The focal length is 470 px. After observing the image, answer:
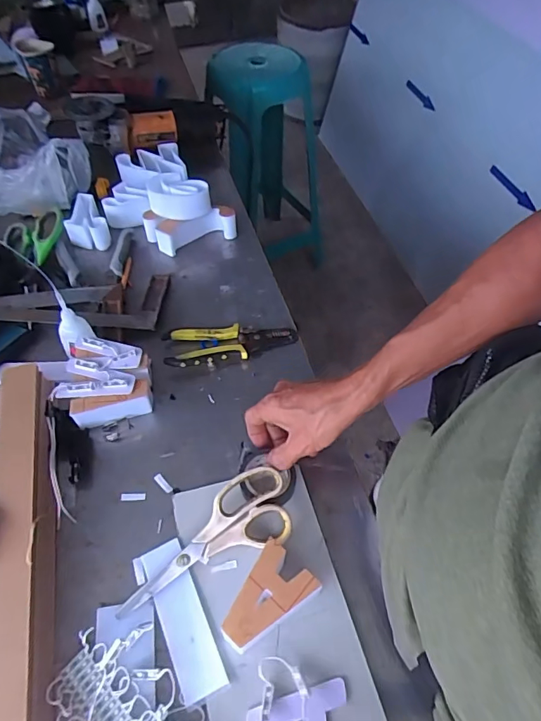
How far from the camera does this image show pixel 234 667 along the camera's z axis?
404mm

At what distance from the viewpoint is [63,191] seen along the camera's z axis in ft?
2.373

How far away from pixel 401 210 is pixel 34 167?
4.489 ft

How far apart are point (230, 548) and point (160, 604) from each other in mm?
79

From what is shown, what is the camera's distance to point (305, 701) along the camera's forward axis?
0.389 metres

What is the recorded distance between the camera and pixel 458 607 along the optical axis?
10.54 inches

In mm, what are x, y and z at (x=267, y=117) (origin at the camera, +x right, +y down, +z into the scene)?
(-10, -697, 1349)

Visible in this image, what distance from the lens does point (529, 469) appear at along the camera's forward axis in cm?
24.7

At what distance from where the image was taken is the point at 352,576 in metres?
0.458

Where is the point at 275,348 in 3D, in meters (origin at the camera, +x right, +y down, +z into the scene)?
(0.007, -0.016, 0.621)

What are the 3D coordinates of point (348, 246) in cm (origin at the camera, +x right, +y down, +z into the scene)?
(30.8, -45.4, 186.4)

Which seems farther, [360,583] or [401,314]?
[401,314]

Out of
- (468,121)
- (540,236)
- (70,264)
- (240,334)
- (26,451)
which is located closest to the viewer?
(540,236)

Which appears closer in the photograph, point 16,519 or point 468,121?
point 16,519

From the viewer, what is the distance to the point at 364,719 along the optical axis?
0.383 meters

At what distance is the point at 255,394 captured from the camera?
58.0cm

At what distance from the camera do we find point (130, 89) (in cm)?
100.9

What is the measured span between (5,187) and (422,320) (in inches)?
26.50

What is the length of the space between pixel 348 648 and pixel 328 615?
3.0cm

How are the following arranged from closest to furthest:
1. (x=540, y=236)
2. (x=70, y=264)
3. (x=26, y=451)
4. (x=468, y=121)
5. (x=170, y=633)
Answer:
1. (x=540, y=236)
2. (x=170, y=633)
3. (x=26, y=451)
4. (x=70, y=264)
5. (x=468, y=121)

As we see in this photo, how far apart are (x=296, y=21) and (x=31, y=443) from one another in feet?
8.022

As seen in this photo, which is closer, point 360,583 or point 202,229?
point 360,583

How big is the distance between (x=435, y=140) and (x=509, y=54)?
1.002 feet
